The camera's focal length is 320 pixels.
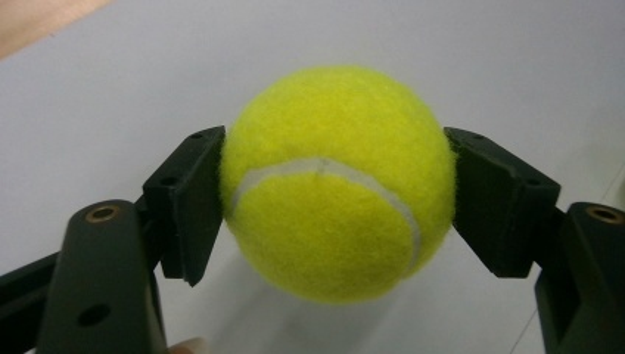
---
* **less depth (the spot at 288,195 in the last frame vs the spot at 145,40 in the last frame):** the spot at 288,195 in the last frame
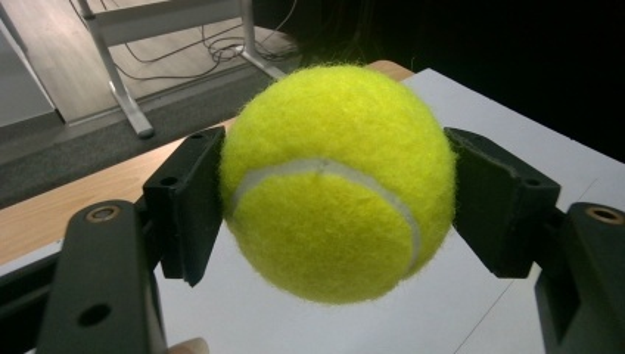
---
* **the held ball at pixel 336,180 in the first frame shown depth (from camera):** 7.5 centimeters
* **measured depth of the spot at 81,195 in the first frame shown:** 15.5 centimeters
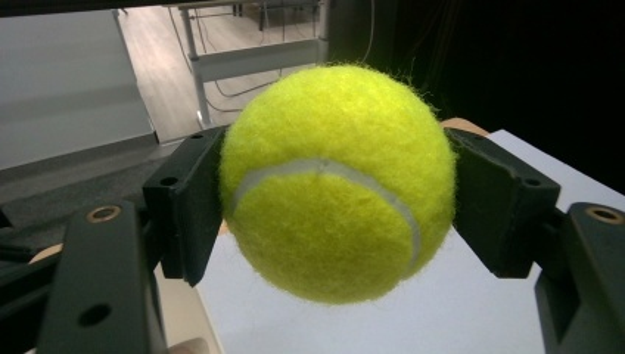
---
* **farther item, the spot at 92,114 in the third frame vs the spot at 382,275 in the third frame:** the spot at 92,114 in the third frame
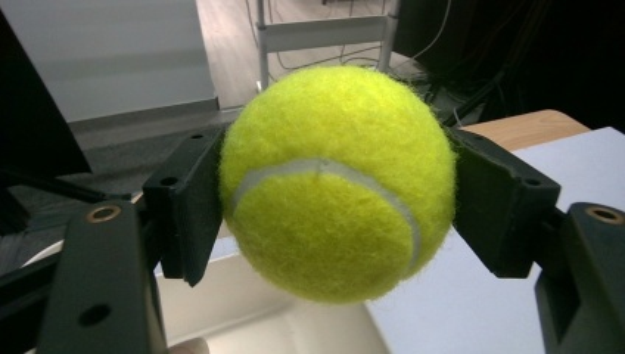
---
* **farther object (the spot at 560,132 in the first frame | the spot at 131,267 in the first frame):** the spot at 560,132 in the first frame
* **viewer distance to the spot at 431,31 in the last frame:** 184.8 centimeters
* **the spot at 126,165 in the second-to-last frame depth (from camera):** 156.4 centimeters
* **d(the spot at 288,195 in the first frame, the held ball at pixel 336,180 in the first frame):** 1.3 centimeters
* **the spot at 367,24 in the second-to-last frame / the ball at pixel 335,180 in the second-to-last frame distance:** 199.2 centimeters
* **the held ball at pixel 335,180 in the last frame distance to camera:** 7.6 centimeters
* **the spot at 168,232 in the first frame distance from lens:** 7.7 centimeters
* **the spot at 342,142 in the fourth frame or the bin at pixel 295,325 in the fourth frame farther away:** the bin at pixel 295,325 in the fourth frame
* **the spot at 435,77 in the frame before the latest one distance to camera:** 154.3 centimeters
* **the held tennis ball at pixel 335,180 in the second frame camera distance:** 7.6 centimeters
